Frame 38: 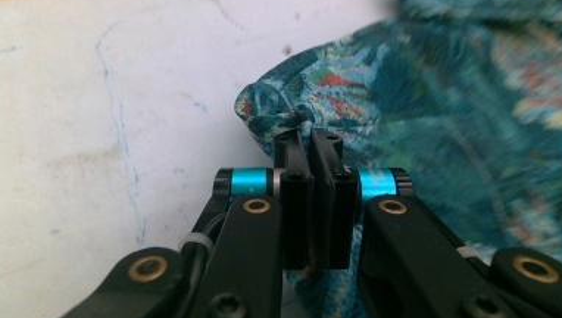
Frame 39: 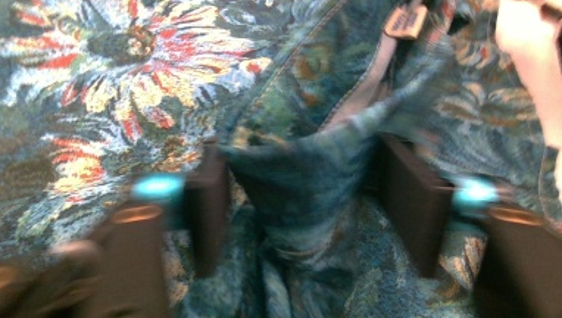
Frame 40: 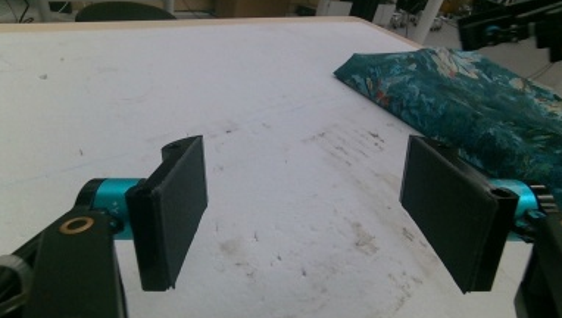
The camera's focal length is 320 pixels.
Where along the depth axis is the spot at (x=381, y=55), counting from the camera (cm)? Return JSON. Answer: {"result_cm": 35.0}
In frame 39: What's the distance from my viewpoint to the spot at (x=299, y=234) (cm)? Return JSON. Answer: {"result_cm": 10.1}
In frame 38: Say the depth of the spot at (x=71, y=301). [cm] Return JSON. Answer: {"result_cm": 10.1}
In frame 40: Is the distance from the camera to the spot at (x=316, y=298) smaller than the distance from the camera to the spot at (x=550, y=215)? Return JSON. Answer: {"result": false}
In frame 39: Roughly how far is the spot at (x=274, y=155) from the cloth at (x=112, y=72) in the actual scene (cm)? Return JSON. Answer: {"result_cm": 12.1}
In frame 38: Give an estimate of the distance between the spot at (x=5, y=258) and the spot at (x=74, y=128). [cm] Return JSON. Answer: {"result_cm": 5.6}
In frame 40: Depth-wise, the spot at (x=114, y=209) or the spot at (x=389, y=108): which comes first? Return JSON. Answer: {"result": "spot at (x=114, y=209)"}
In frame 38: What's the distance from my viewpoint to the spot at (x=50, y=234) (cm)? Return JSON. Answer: {"result_cm": 11.2}
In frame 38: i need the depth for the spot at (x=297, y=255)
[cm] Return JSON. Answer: {"result_cm": 8.7}
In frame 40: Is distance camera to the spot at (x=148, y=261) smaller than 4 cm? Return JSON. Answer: {"result": false}
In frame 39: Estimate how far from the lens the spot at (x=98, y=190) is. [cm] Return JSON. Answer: {"result_cm": 12.6}
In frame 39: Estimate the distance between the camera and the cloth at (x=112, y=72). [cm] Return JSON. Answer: {"result_cm": 16.4}
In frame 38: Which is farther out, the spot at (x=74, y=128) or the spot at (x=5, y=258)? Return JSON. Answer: {"result": "spot at (x=74, y=128)"}
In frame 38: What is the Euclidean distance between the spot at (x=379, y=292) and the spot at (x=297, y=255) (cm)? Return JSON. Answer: {"result_cm": 2.3}
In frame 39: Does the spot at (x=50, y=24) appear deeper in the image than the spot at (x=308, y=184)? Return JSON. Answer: {"result": true}
